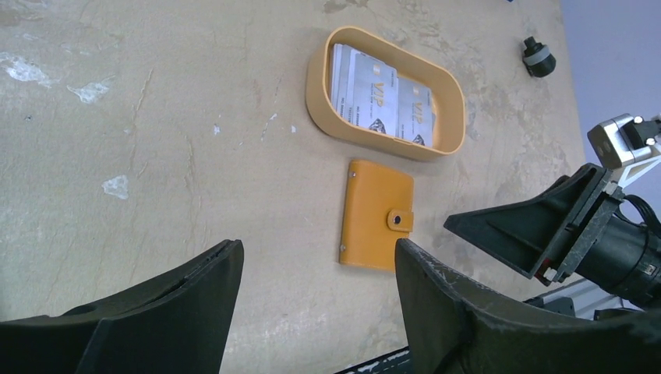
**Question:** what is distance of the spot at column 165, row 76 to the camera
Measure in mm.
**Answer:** About 263 millimeters.

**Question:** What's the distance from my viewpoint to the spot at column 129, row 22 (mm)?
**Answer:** About 254 millimeters.

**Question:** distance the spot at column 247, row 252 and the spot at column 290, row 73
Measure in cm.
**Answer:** About 17.3 centimeters.

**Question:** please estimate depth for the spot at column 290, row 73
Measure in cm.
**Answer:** About 32.3 centimeters.

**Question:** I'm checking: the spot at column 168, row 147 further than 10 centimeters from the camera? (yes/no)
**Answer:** Yes.

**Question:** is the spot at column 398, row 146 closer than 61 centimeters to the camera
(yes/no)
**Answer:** Yes.

